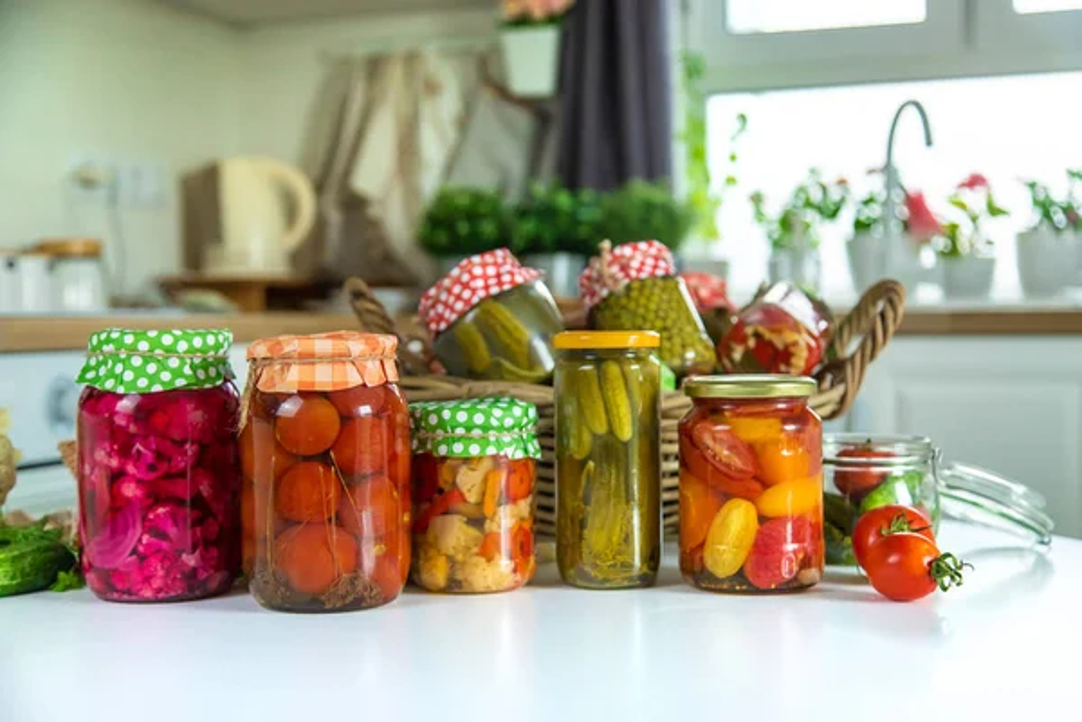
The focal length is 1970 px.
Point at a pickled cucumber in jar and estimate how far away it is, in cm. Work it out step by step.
Pixel: (608, 459)
Opposite edges: (606, 333), (608, 587)
Apparent span = √((608 - 606)² + (587 - 333)²) = 254 px
Real span ≈ 17.1 cm
Depth = focal length · real span / apparent span = 1970 · 17.1 / 254 = 132.6 cm
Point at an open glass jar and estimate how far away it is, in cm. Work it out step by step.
Pixel: (918, 488)
Opposite edges: (825, 479), (1043, 506)
Apparent span = √((1043 - 825)² + (506 - 479)²) = 220 px
Real span ≈ 15.7 cm
Depth = focal length · real span / apparent span = 1970 · 15.7 / 220 = 140.6 cm
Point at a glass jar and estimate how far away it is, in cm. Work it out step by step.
Pixel: (327, 473)
Opposite edges: (323, 336), (327, 610)
Apparent span = √((327 - 323)² + (610 - 336)²) = 274 px
Real span ≈ 17.5 cm
Depth = focal length · real span / apparent span = 1970 · 17.5 / 274 = 125.8 cm
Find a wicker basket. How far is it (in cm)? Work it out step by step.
Pixel: (677, 405)
Opposite edges: (406, 394), (871, 361)
Apparent span = √((871 - 406)² + (394 - 361)²) = 466 px
Real span ≈ 36.0 cm
Depth = focal length · real span / apparent span = 1970 · 36.0 / 466 = 152.2 cm
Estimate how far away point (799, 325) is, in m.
1.512
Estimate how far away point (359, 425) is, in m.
1.251
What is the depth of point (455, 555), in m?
1.316
